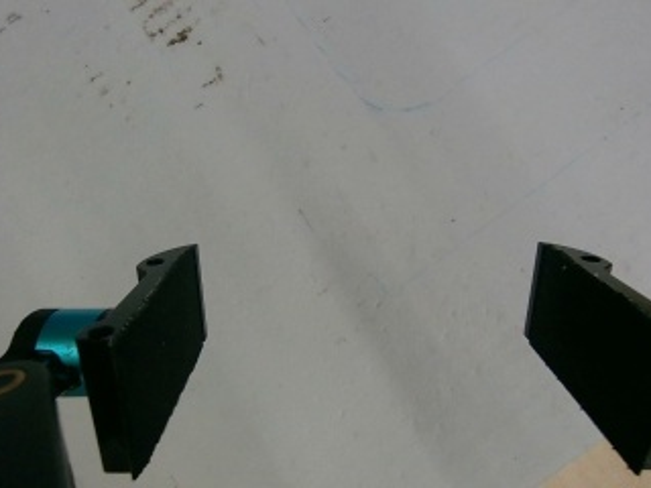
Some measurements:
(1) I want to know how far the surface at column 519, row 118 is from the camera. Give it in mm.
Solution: about 243 mm
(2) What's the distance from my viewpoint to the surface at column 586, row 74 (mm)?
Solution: about 245 mm
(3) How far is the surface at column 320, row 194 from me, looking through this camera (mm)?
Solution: about 243 mm
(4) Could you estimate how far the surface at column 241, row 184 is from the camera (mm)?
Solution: about 245 mm
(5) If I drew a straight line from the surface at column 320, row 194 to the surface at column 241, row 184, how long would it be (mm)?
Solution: about 45 mm
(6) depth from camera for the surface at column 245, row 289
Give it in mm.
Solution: about 239 mm
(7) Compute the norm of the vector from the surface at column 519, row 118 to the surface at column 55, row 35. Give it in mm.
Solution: about 273 mm
